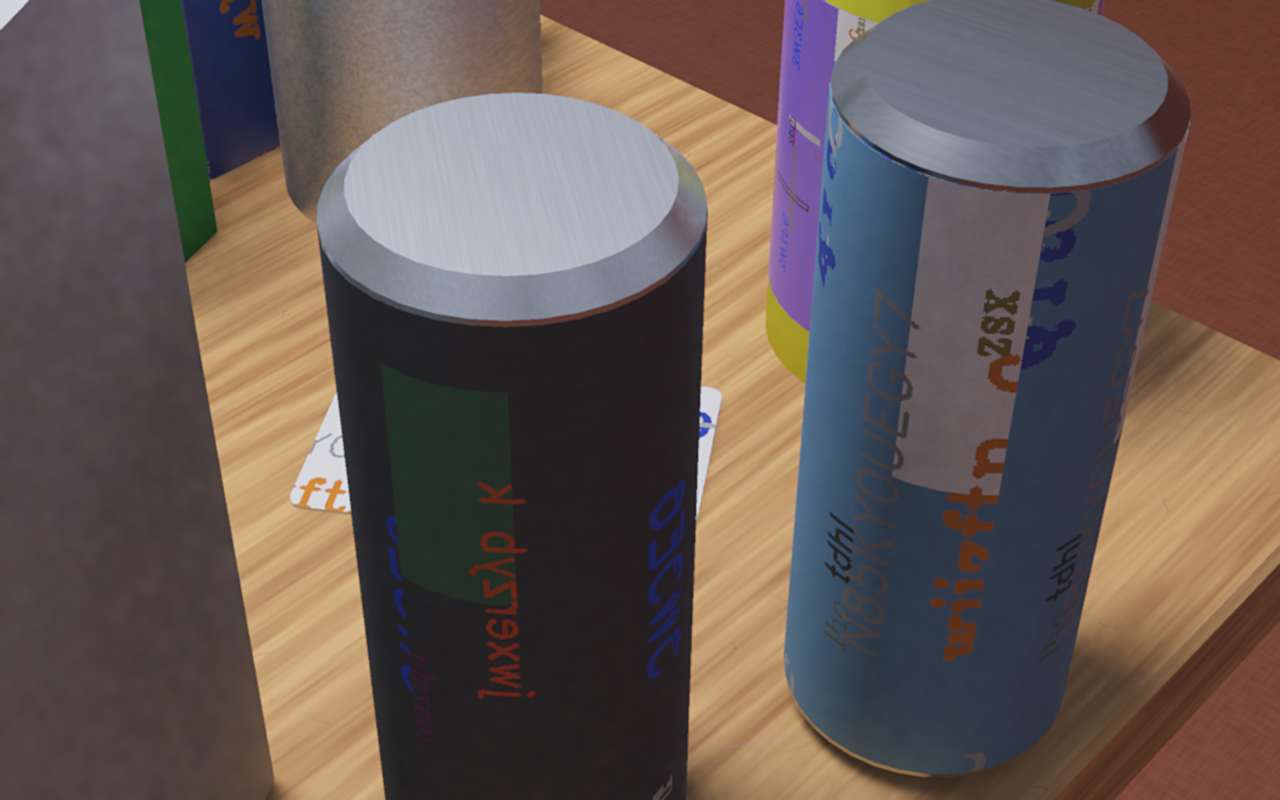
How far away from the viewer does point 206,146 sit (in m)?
0.494

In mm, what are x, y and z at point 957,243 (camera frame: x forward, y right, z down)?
(273, 45, -22)

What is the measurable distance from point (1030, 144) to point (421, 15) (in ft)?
0.689

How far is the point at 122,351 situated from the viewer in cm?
25.9

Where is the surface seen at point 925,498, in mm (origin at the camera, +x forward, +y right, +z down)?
(304, 45, 16)

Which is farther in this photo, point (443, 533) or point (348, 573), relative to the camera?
point (348, 573)

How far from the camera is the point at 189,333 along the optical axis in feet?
0.923

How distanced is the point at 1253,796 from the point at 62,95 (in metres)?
1.072

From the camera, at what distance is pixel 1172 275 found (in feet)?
5.207

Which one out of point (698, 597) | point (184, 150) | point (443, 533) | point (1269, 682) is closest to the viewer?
point (443, 533)

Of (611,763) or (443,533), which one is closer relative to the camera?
(443,533)

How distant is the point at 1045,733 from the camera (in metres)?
0.353

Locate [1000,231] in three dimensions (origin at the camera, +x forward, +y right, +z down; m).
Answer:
(0.270, 0.051, -0.024)

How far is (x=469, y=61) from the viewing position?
1.487ft

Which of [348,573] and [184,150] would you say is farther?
[184,150]

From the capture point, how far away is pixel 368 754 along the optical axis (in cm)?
35.3

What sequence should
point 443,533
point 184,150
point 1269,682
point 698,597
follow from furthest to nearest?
point 1269,682 → point 184,150 → point 698,597 → point 443,533

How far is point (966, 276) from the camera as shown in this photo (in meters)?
0.276

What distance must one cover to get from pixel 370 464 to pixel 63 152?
61mm

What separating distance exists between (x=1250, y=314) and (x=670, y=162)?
1374 millimetres

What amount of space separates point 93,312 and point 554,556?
7.0 centimetres

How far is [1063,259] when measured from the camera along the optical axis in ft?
0.897

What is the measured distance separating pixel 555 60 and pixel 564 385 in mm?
318
